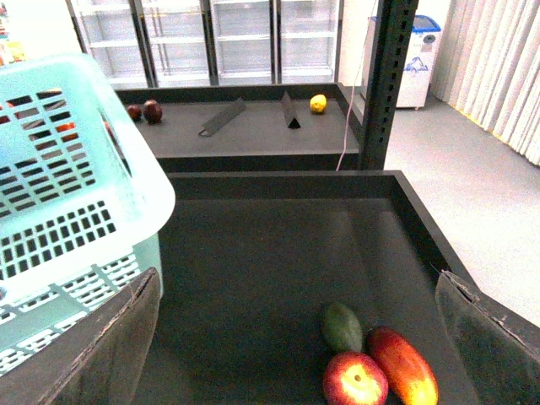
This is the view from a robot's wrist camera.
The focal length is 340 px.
(1) Checking: how far is pixel column 397, row 173 from my camera right now? No need to be exact.
Solution: 843mm.
(2) Work out how far pixel column 104, row 81 is from the camera's viewpoint. No need to be exact.
Solution: 338mm.
(3) Estimate depth: pixel column 381, row 284. No need to be exact.
Solution: 633mm.
